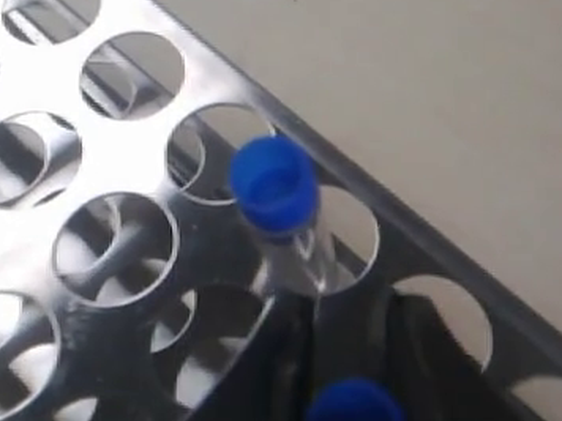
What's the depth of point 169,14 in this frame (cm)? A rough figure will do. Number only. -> 17
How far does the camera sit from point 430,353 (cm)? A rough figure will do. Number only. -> 10
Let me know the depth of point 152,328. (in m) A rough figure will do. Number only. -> 0.14
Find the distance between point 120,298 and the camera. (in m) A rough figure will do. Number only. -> 0.15
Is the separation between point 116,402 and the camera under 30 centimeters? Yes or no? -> yes
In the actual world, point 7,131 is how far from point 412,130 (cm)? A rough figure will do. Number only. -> 14
